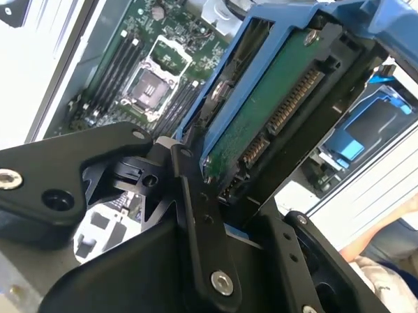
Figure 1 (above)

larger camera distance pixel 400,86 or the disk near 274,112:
Pixel 400,86
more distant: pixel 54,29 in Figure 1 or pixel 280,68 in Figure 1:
Pixel 54,29 in Figure 1
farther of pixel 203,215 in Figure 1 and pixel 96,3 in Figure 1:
Pixel 96,3 in Figure 1
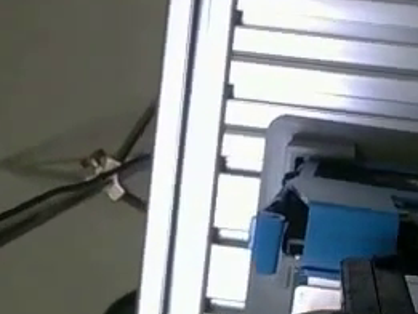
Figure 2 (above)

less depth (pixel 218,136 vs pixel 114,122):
Pixel 218,136
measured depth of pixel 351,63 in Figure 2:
0.329 m
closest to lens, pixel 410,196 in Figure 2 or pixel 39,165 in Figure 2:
Pixel 410,196 in Figure 2
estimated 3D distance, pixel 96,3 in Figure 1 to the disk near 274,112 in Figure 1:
0.299 m
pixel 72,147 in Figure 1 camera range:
0.085 m
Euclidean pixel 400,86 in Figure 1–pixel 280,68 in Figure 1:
0.317 m
